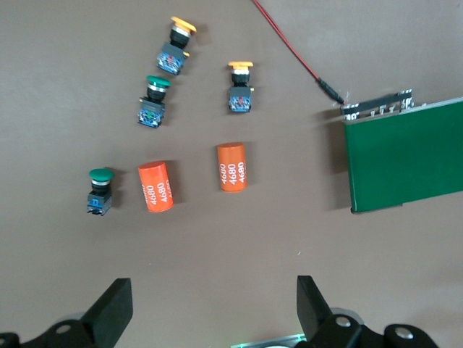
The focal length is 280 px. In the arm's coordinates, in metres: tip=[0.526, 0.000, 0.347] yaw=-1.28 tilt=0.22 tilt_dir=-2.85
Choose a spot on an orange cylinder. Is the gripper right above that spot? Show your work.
Orange cylinder: pixel (153, 172)
Spot straight below the gripper: (227, 156)
Offset right in the image ≈ -0.124 m
Offset up in the image ≈ -0.024 m
Image right, in the arm's axes = (cos(yaw), sin(yaw)) = (cos(-1.28), sin(-1.28)) = (0.287, -0.958)
Image up, in the arm's axes = (-sin(yaw), cos(yaw)) = (0.958, 0.287)
Move = offset right × image right + offset up × image up = -0.124 × (0.287, -0.958) + (-0.024) × (0.958, 0.287) = (-0.059, 0.112) m
Target = tip + move = (0.526, 0.000) + (-0.059, 0.112) = (0.467, 0.112) m
Distance to move = √((-0.059)² + 0.112²) = 0.127 m
Lined up (within 0.02 m)? 0.127 ≥ 0.02, so no
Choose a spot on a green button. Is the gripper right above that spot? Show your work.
Green button: pixel (100, 174)
Spot straight below the gripper: (227, 156)
Offset right in the image ≈ -0.220 m
Offset up in the image ≈ -0.029 m
Image right, in the arm's axes = (cos(yaw), sin(yaw)) = (cos(-1.28), sin(-1.28)) = (0.287, -0.958)
Image up, in the arm's axes = (-sin(yaw), cos(yaw)) = (0.958, 0.287)
Move = offset right × image right + offset up × image up = -0.220 × (0.287, -0.958) + (-0.029) × (0.958, 0.287) = (-0.091, 0.202) m
Target = tip + move = (0.526, 0.000) + (-0.091, 0.202) = (0.435, 0.202) m
Distance to move = √((-0.091)² + 0.202²) = 0.222 m
Lined up (within 0.02 m)? 0.222 ≥ 0.02, so no
